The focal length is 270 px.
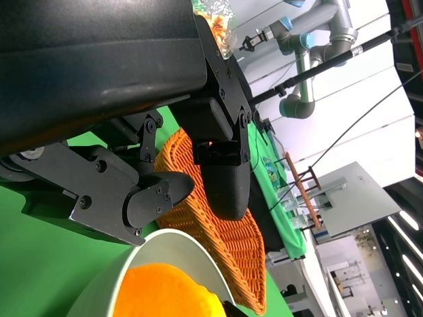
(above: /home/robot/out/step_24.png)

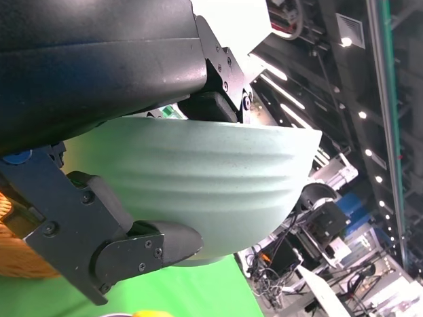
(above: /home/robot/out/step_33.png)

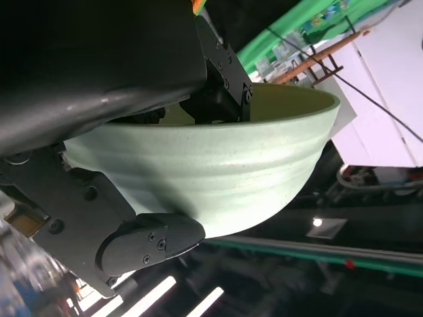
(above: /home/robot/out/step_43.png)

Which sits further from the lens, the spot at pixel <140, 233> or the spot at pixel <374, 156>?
the spot at pixel <374, 156>

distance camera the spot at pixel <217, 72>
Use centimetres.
10 cm

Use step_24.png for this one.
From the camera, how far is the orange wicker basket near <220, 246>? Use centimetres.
35 cm

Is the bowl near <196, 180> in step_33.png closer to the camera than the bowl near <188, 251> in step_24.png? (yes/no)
yes

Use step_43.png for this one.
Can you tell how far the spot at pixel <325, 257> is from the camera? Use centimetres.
262 cm

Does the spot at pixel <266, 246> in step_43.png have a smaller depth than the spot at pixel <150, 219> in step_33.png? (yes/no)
no

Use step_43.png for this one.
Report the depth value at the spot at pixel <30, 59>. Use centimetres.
5 cm

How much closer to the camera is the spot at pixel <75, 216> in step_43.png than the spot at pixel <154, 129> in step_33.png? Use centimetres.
6 cm

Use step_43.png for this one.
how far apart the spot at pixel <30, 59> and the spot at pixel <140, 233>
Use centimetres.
5 cm

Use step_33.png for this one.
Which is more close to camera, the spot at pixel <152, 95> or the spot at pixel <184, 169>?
the spot at pixel <152, 95>

